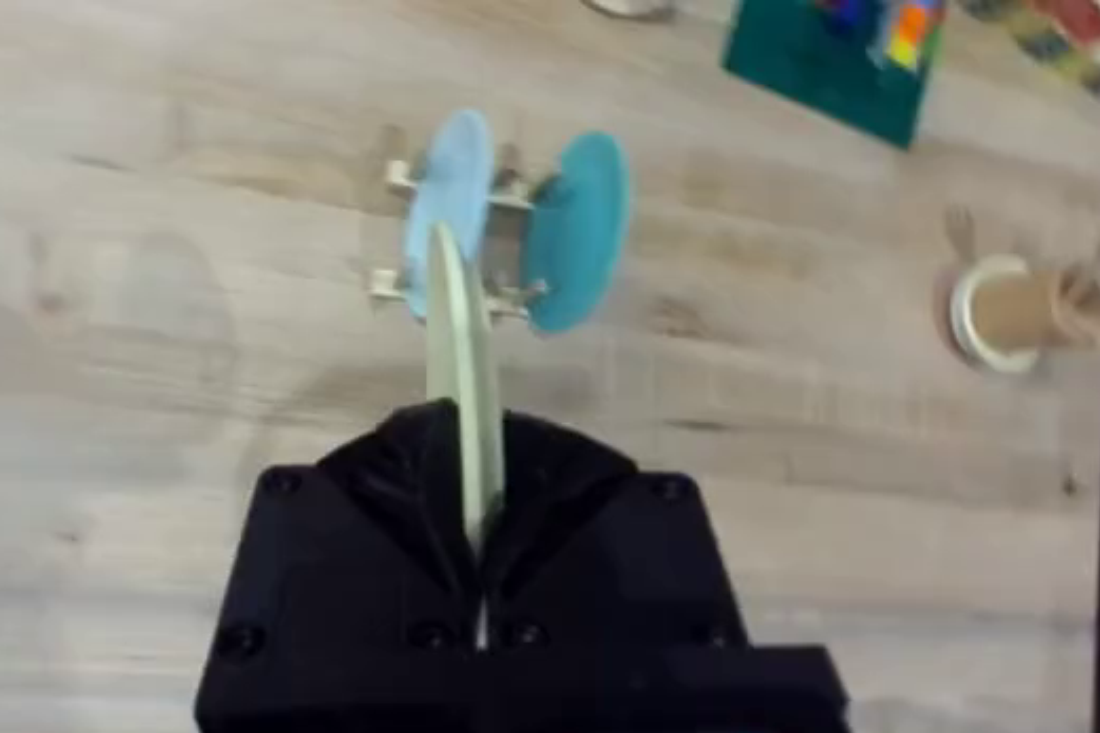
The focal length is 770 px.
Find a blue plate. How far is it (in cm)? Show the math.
Pixel: (579, 218)
Endpoints: (550, 330), (602, 134)
Apparent size = √((602 - 550)² + (330 - 134)²) = 203 px
Real size ≈ 11.0 cm
Distance from the camera = focal length × real size / apparent size = 770 × 11.0 / 203 = 41.7 cm
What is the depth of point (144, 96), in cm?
45.0
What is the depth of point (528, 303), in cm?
46.6
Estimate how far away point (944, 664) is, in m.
0.548
